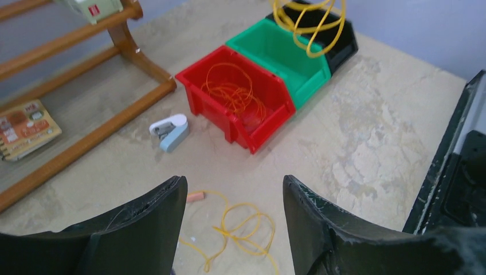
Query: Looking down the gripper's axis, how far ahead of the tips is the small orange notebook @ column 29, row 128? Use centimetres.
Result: 20.4
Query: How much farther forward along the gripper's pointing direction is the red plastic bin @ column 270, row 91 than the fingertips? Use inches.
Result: 11.0
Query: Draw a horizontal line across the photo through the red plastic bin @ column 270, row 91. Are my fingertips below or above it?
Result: below
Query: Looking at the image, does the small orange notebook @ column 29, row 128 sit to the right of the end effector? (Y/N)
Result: N
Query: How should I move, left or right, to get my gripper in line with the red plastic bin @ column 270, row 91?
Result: right
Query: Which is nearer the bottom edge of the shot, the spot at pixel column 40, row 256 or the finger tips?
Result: the spot at pixel column 40, row 256
